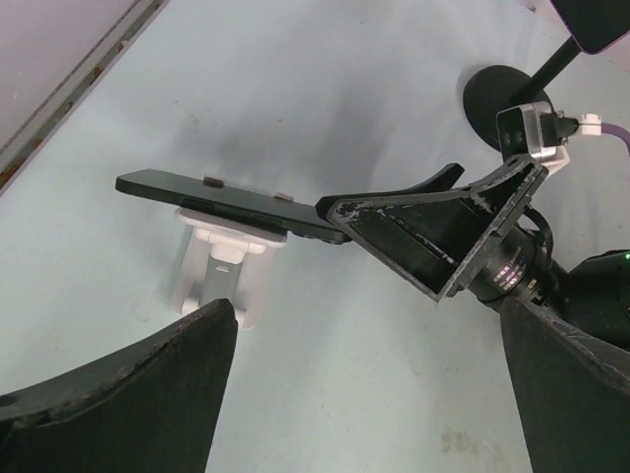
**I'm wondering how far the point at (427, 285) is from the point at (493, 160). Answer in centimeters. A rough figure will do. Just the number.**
28

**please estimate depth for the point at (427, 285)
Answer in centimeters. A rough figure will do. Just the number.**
28

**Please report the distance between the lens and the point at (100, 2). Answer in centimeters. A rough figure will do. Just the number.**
45

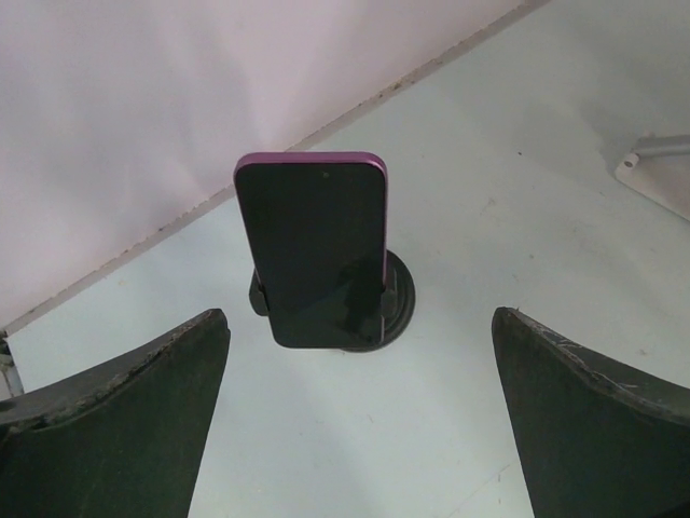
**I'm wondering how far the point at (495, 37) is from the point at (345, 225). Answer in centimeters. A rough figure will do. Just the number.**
46

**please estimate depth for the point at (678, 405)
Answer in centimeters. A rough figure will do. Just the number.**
7

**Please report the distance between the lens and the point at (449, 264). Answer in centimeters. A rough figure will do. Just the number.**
48

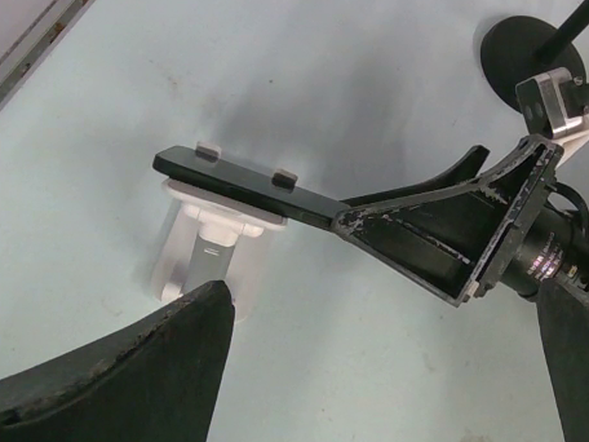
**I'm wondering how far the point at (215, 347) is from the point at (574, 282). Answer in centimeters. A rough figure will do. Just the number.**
25

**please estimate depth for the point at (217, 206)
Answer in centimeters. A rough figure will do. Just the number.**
30

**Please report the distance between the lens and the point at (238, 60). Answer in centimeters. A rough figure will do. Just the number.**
46

